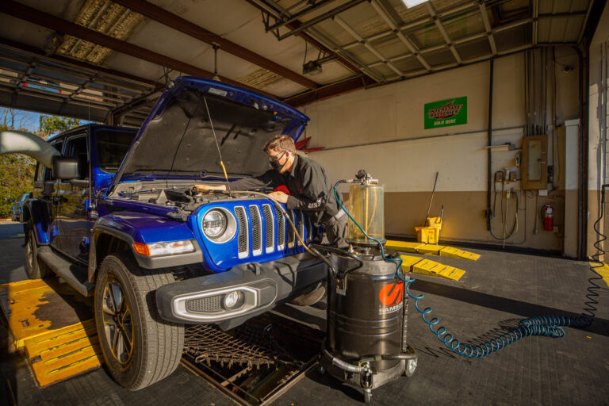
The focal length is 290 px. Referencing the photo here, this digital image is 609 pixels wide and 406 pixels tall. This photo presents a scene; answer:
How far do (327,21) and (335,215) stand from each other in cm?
451

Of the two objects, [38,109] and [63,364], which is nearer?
[63,364]

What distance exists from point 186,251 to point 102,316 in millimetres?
1024

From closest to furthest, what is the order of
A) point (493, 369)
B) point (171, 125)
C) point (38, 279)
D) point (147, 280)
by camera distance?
point (147, 280), point (493, 369), point (171, 125), point (38, 279)

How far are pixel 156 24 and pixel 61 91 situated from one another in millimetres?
4543

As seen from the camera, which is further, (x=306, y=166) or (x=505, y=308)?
(x=505, y=308)

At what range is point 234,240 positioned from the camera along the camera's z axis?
1.94m

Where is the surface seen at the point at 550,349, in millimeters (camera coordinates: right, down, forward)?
(2023, 1202, 2379)

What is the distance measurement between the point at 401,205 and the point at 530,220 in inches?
110

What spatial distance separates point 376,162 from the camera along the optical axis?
27.2ft

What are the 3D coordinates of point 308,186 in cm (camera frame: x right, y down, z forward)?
(4, -13, 240)

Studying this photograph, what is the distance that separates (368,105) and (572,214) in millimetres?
5330

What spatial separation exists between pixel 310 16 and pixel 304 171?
4.42 metres

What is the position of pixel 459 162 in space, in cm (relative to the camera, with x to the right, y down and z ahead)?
(373, -98, 697)

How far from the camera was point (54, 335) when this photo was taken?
2.44m

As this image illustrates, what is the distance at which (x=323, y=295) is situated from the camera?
322 centimetres

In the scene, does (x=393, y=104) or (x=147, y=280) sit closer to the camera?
(x=147, y=280)

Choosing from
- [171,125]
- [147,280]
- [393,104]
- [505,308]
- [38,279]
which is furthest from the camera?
[393,104]

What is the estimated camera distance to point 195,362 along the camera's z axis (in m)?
2.20

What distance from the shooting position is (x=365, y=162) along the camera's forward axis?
8531mm

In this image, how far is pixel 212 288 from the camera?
5.30ft

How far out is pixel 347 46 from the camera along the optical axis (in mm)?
6141

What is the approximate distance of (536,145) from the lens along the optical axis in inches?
236
